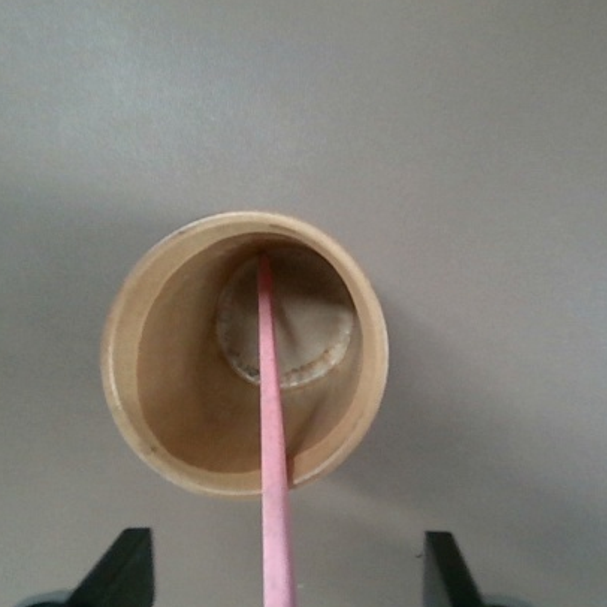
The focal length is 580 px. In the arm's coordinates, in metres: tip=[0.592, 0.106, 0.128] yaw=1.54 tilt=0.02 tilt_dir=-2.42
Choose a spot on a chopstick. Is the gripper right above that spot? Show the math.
Chopstick: pixel (277, 506)
Spot straight below the gripper: (293, 553)
Offset right in the picture ≈ -0.003 m
Offset up in the picture ≈ 0.018 m
Picture right, in the arm's axes = (cos(yaw), sin(yaw)) = (cos(1.54), sin(1.54)) = (0.031, 1.000)
Picture up, in the arm's axes = (-sin(yaw), cos(yaw)) = (-1.000, 0.031)
Move = offset right × picture right + offset up × picture up = -0.003 × (0.031, 1.000) + 0.018 × (-1.000, 0.031) = (-0.018, -0.002) m
Target = tip + move = (0.592, 0.106) + (-0.018, -0.002) = (0.574, 0.104) m
Distance to move = √((-0.018)² + (-0.002)²) = 0.018 m
Lined up (within 0.02 m)? 0.018 < 0.02, so yes
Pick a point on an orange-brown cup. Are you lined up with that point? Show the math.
Orange-brown cup: pixel (156, 386)
Spot straight below the gripper: (293, 553)
Offset right in the picture ≈ -0.043 m
Offset up in the picture ≈ 0.045 m
Picture right, in the arm's axes = (cos(yaw), sin(yaw)) = (cos(1.54), sin(1.54)) = (0.031, 1.000)
Picture up, in the arm's axes = (-sin(yaw), cos(yaw)) = (-1.000, 0.031)
Move = offset right × picture right + offset up × picture up = -0.043 × (0.031, 1.000) + 0.045 × (-1.000, 0.031) = (-0.046, -0.042) m
Target = tip + move = (0.592, 0.106) + (-0.046, -0.042) = (0.546, 0.064) m
Distance to move = √((-0.046)² + (-0.042)²) = 0.062 m
Lined up (within 0.02 m)? 0.062 ≥ 0.02, so no
